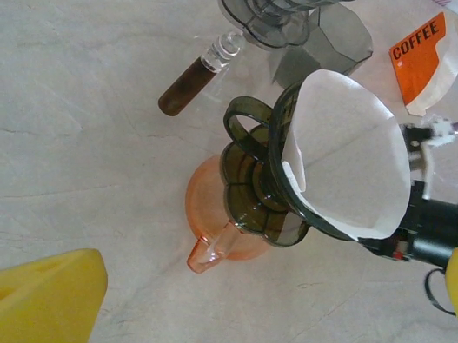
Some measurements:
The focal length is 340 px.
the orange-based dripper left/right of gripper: left
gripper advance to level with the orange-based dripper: 12.6 centimetres
